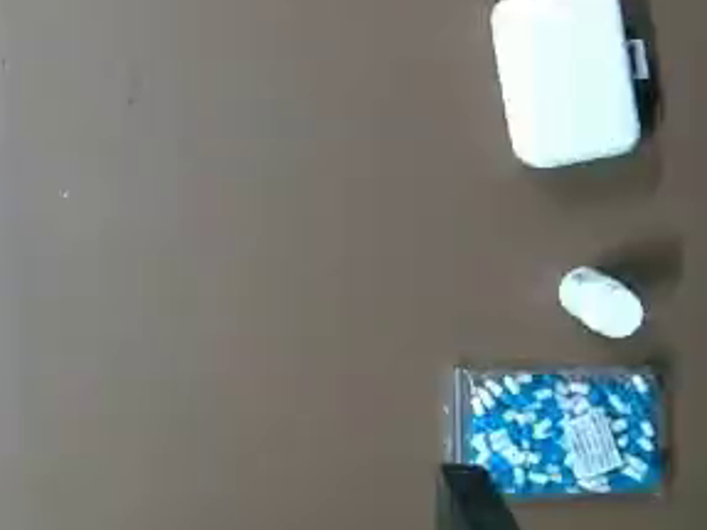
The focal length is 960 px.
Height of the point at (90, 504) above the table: 0.000 m
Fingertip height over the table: 0.458 m
